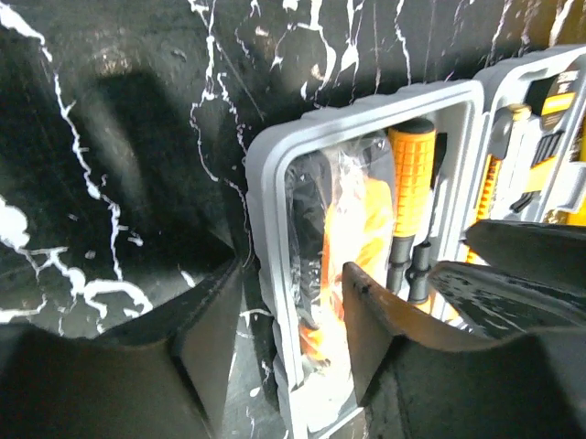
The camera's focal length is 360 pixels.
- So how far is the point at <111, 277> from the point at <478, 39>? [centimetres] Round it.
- ~20 cm
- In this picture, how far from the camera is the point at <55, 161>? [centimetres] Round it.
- About 10 cm.
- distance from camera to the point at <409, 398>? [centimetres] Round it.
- Close to 6 cm.
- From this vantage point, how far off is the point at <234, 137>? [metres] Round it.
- Maybe 0.13 m.
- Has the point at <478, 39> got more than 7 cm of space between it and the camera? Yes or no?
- yes
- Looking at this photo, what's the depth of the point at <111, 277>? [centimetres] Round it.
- It's roughly 12 cm from the lens.
